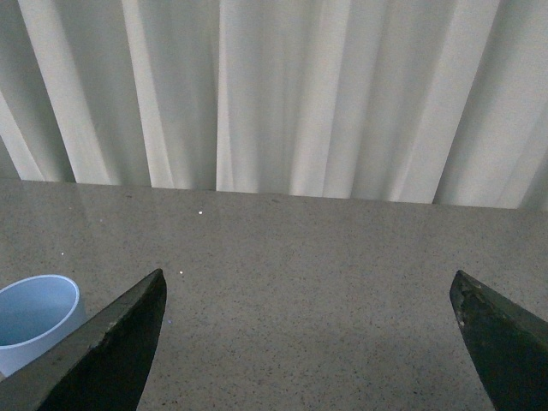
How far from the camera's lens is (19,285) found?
1.054ft

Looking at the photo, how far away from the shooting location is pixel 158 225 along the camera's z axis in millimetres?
584

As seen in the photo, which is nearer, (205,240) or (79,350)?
(79,350)

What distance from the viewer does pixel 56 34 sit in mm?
529

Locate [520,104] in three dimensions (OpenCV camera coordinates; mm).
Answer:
(397, -170, 545)

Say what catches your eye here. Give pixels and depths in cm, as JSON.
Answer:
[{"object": "blue cup", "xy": [34, 312], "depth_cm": 33.6}]

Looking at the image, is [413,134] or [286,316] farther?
[413,134]

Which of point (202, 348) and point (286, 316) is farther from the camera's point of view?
point (286, 316)

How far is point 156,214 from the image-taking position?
61.6 cm

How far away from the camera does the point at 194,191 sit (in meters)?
0.694

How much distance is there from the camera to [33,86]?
0.613 meters

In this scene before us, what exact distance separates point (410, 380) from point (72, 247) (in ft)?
1.650

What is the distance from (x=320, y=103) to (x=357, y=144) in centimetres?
10.4

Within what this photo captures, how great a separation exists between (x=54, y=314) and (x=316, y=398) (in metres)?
0.277

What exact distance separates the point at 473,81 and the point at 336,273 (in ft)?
1.236

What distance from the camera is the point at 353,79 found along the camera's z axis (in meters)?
0.550

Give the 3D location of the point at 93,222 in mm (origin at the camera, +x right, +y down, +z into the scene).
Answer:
(-314, 20, 592)

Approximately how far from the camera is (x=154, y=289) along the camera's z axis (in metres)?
0.090
